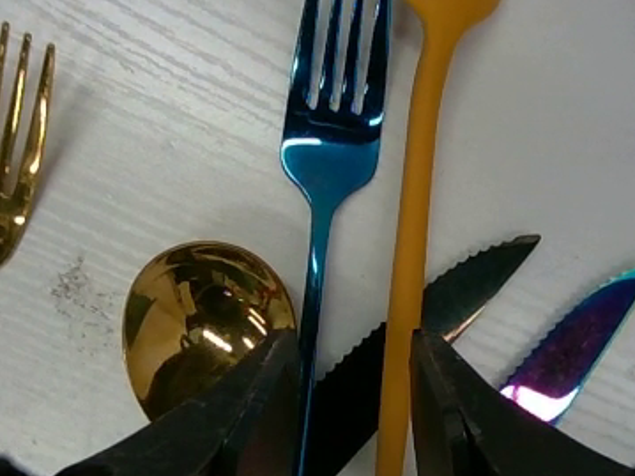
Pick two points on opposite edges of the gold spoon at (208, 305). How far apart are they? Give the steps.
Real size ≈ 3.8 cm
Edges: (125, 361), (267, 266)
Apparent size = √((267 - 125)² + (361 - 266)²) = 171 px
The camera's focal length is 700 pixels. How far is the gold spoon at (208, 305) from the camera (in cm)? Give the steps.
Distance = focal length × real size / apparent size = 700 × 3.8 / 171 = 15.6 cm
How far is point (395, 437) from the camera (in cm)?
16.7
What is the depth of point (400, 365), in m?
0.17
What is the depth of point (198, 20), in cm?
16.9
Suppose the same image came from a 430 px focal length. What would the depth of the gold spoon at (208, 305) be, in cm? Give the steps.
Distance = focal length × real size / apparent size = 430 × 3.8 / 171 = 9.6 cm
